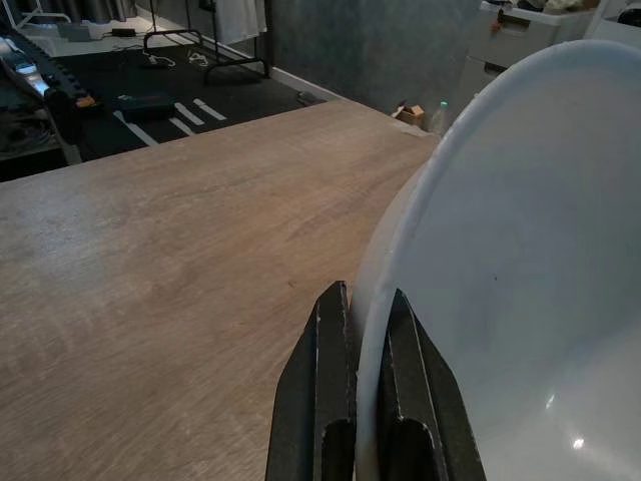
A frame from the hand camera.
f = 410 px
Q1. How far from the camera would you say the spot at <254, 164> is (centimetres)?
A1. About 44.3 cm from the camera.

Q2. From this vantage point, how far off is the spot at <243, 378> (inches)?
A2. Depth: 9.3 in.

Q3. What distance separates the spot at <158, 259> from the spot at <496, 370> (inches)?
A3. They're about 10.2 in apart.

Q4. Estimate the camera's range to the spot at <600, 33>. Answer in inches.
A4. 48.9 in, roughly.

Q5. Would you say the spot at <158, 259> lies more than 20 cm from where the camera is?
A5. Yep.

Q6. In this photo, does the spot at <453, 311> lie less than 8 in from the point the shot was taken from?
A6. Yep.

